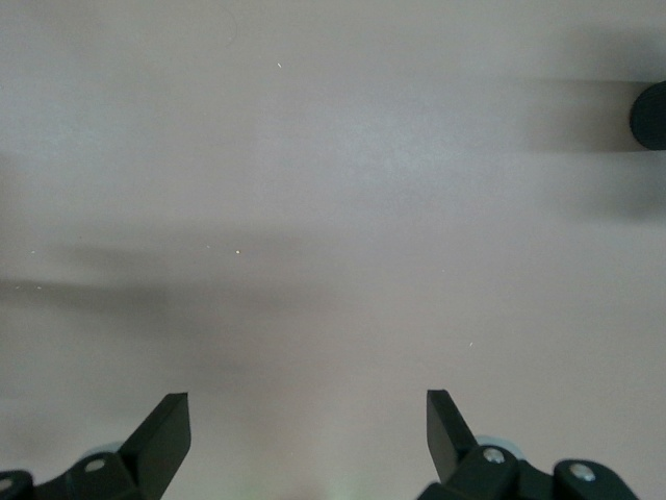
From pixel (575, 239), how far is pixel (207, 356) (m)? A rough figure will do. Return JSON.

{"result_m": 0.60}

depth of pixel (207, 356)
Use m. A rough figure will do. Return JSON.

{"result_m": 0.64}

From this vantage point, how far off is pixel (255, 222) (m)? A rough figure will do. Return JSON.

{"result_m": 0.60}

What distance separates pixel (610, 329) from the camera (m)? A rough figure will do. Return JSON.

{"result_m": 0.63}

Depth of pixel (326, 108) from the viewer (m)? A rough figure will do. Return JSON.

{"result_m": 0.58}

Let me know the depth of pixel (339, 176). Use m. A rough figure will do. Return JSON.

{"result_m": 0.59}

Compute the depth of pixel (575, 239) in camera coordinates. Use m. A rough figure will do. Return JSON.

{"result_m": 0.61}

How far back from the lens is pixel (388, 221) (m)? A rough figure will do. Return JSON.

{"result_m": 0.60}

